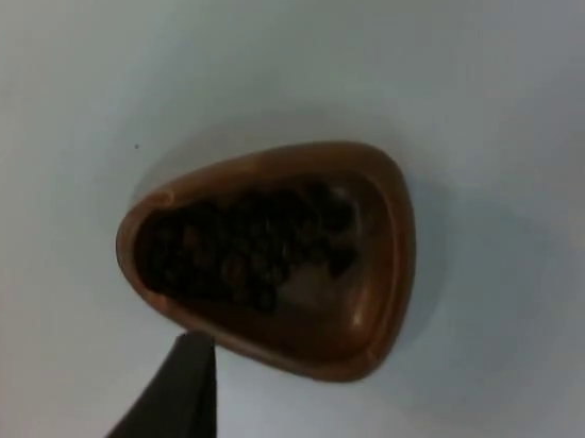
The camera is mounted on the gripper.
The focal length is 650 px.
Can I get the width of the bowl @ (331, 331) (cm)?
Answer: 9.3 centimetres
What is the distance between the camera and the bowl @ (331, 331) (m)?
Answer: 0.212 metres
